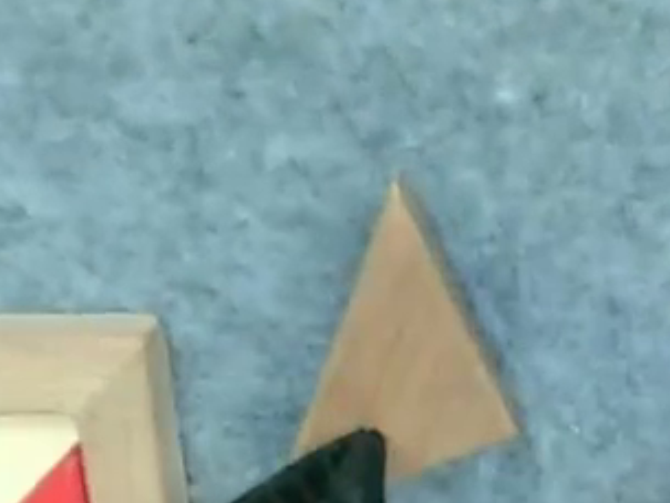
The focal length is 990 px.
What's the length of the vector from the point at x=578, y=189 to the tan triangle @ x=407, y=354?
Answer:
distance from the point at x=578, y=189 to the tan triangle @ x=407, y=354 is roughly 30 mm
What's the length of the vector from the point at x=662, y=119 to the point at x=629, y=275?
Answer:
distance from the point at x=662, y=119 to the point at x=629, y=275 is roughly 19 mm
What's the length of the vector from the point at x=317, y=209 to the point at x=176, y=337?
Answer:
distance from the point at x=317, y=209 to the point at x=176, y=337 is roughly 25 mm
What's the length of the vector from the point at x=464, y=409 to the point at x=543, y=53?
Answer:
distance from the point at x=464, y=409 to the point at x=543, y=53 is roughly 45 mm
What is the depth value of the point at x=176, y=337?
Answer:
The depth of the point at x=176, y=337 is 127 mm.
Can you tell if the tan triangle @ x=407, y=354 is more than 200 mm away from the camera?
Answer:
no
